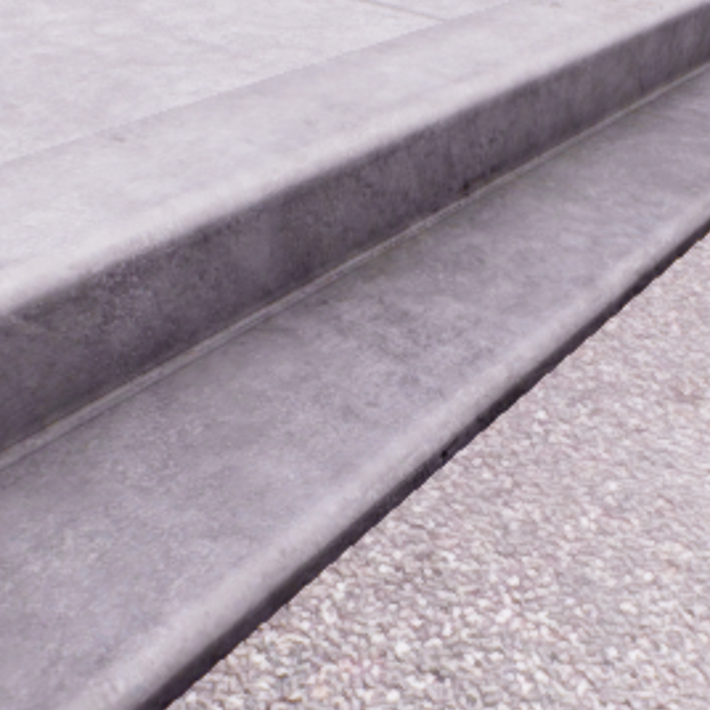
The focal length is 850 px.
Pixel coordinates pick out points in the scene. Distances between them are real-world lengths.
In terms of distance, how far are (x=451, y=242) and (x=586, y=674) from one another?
90cm

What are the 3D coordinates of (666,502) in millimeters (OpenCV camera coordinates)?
(432, 204, 1116)

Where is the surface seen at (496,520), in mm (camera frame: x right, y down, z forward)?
(192, 223, 1100)

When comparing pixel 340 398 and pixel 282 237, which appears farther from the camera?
pixel 282 237

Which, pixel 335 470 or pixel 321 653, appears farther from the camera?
pixel 335 470

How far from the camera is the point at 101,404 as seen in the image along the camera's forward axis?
121 centimetres

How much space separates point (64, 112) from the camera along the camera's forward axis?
1584 mm

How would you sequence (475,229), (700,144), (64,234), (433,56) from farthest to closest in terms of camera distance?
(700,144), (433,56), (475,229), (64,234)

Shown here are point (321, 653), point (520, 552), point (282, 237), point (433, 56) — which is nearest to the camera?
point (321, 653)

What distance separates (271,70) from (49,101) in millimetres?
428

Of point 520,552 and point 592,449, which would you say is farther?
point 592,449

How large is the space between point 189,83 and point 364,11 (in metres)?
0.65

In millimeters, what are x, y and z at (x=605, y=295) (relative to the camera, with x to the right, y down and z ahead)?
(443, -101, 1456)

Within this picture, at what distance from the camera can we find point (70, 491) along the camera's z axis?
1.07 m

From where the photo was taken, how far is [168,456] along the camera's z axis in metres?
1.12

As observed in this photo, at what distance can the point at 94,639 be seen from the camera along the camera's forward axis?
0.89 meters

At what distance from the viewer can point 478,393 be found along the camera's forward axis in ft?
4.02

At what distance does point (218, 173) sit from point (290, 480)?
0.50 meters

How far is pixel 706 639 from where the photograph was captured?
3.05 ft

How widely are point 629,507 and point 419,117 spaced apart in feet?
2.62

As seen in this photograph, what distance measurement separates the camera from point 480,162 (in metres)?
1.74

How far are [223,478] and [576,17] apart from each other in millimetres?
1533

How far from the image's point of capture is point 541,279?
1.48 metres
